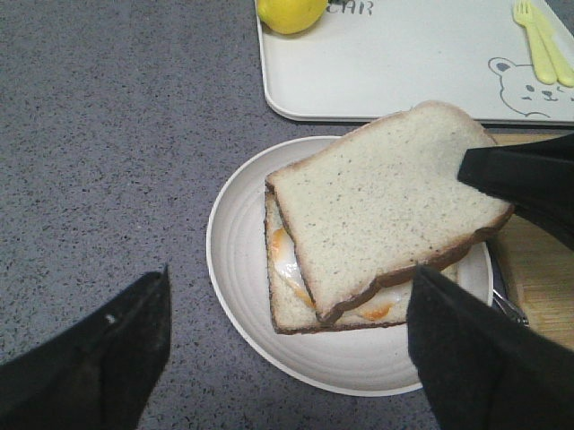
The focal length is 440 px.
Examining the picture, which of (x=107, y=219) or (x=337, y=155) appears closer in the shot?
(x=337, y=155)

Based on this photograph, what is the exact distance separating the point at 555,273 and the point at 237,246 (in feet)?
0.769

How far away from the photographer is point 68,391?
0.069 meters

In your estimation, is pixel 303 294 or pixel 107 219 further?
pixel 107 219

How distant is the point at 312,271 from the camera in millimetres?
262

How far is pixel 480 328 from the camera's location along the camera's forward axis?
81 millimetres

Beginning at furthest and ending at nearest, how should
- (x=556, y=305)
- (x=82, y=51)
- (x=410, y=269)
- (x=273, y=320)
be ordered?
(x=82, y=51) > (x=556, y=305) > (x=273, y=320) > (x=410, y=269)

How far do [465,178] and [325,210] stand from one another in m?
0.085

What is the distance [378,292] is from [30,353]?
0.244 meters

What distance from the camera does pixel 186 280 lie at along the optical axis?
30.4cm

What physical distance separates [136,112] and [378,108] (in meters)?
0.226

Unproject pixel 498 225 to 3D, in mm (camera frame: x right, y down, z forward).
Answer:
(123, 18, 260)

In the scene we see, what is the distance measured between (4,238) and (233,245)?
15.6cm

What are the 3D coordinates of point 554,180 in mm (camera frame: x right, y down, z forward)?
(140, -8, 232)

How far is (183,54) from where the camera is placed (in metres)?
0.444

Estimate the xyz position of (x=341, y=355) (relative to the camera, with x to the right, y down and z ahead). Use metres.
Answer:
(0.035, 0.104, 0.286)

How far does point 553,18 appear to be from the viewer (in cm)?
55.5

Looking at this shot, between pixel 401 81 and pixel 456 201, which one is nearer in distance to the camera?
pixel 456 201

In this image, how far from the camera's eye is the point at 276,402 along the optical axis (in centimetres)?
26.7

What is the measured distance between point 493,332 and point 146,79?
15.77 inches

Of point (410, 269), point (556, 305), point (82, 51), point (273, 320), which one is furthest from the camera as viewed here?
point (82, 51)

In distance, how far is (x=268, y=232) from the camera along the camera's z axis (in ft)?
1.018

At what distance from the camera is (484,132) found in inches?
11.48
